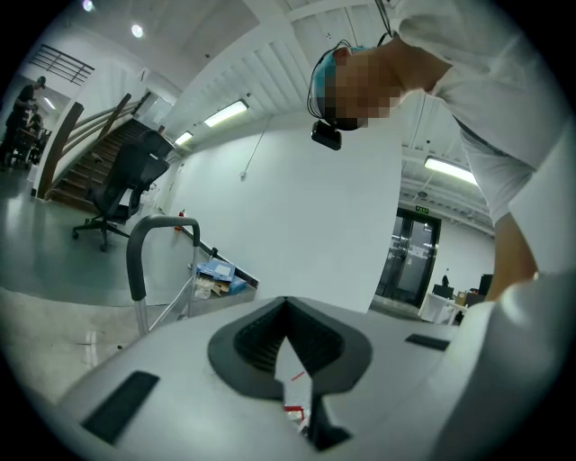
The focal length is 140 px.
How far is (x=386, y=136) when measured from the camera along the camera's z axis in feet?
3.548

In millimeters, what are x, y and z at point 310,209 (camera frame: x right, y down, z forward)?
(215, -210, 1293)

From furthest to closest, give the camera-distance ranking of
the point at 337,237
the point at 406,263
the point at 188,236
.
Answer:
1. the point at 406,263
2. the point at 188,236
3. the point at 337,237

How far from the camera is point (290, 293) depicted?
1.213 meters

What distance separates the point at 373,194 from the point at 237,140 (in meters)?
2.471

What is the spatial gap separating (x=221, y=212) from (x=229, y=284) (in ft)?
3.929

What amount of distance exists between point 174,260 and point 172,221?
1.230 m

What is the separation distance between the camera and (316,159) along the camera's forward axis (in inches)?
54.30

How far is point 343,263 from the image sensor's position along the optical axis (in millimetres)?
1074

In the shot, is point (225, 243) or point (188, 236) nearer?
point (225, 243)

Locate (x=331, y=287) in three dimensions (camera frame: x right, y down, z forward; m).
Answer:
(0.363, 0.480, 1.071)

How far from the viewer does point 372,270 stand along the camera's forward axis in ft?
3.156

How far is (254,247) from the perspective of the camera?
1.492 metres

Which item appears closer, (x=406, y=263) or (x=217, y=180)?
(x=217, y=180)

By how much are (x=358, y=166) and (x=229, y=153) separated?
218.6 cm

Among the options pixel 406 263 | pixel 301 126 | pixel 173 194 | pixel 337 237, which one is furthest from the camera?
pixel 173 194

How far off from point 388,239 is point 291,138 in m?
1.654

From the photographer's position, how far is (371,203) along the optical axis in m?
1.061

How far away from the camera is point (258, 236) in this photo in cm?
149.4

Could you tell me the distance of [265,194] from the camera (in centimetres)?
157.5

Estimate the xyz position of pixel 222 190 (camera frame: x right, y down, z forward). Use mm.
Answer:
(-1045, -644, 1984)

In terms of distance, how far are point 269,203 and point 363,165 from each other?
1.063 metres

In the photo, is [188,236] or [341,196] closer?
[341,196]
